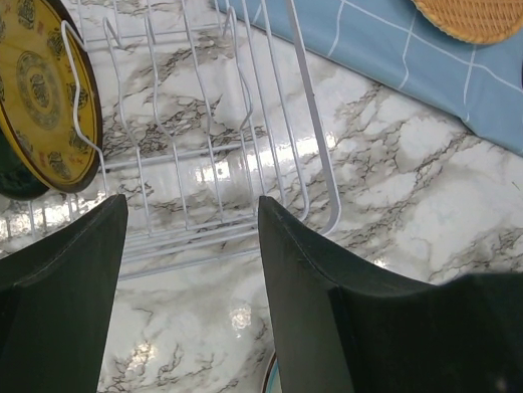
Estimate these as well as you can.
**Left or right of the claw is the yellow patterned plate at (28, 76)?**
left

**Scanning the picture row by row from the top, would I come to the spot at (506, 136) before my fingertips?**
yes

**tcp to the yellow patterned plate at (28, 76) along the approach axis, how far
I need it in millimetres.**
127

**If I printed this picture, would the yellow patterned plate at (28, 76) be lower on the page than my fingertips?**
no

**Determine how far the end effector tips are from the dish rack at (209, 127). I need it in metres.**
0.208

